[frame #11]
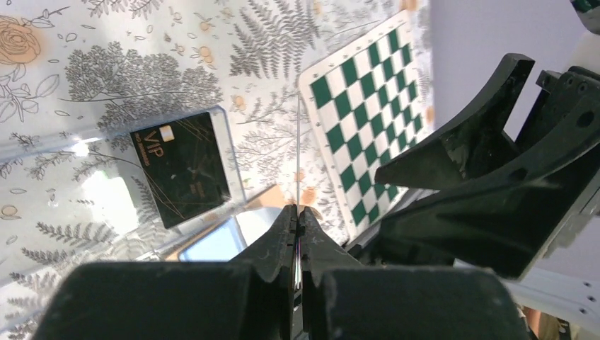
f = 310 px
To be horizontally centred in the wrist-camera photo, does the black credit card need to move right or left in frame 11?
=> Right
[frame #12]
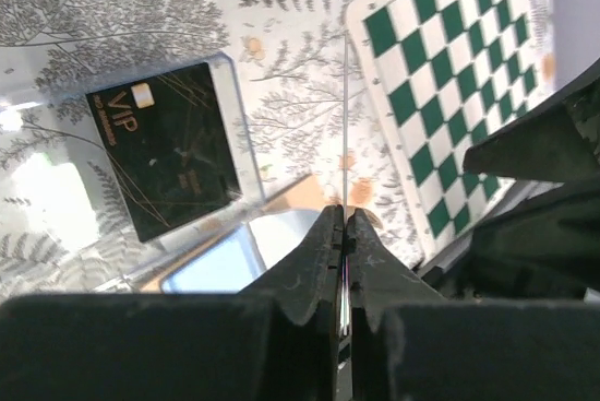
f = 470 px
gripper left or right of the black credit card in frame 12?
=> Right
